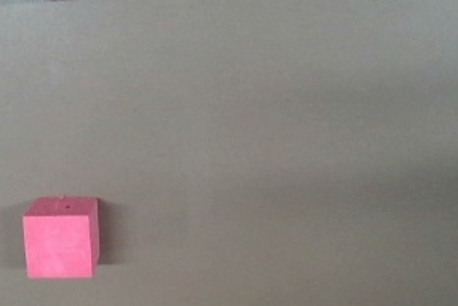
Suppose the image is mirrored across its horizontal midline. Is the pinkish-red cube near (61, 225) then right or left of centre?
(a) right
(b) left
(b) left

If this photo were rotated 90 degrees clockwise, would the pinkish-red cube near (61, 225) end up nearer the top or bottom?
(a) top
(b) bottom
(a) top

